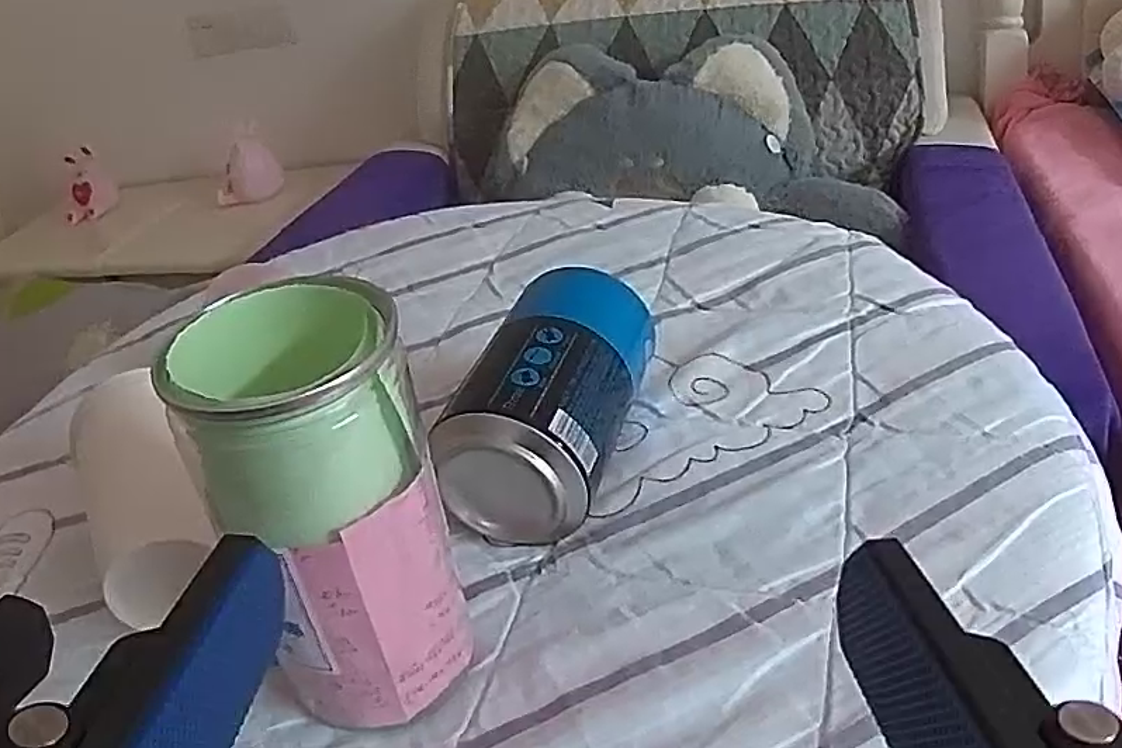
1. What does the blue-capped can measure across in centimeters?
5.9 cm
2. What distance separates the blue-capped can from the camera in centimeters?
29.8 cm
